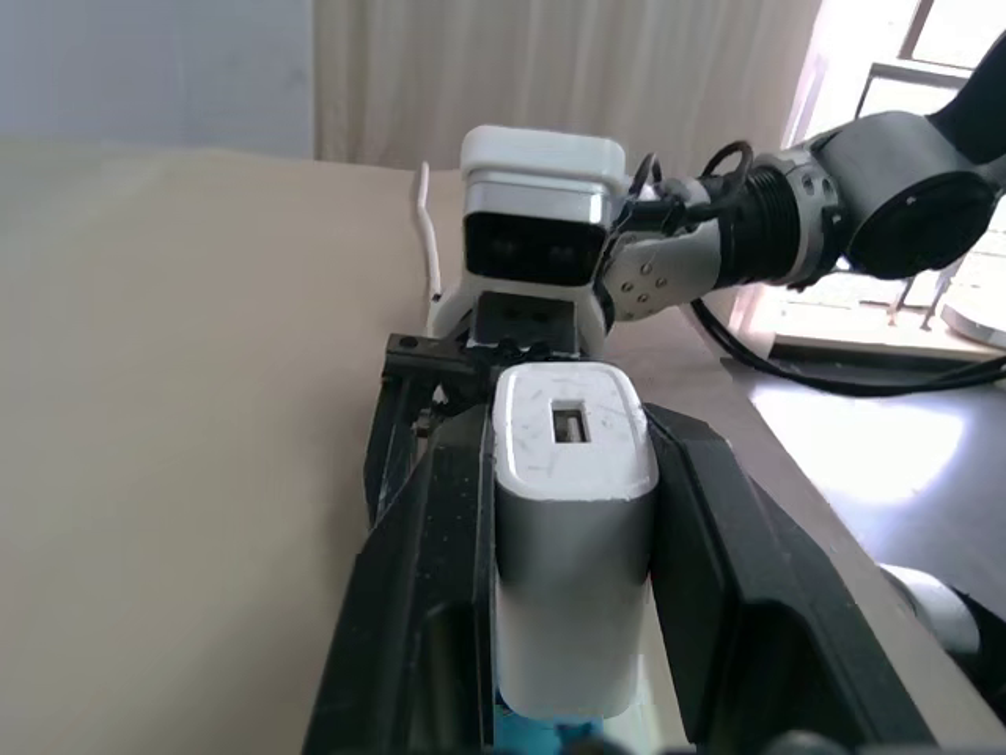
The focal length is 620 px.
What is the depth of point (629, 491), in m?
0.078
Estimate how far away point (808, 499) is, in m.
0.245
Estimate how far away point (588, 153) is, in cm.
16.8
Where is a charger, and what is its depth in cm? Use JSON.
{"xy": [568, 581], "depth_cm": 8.3}
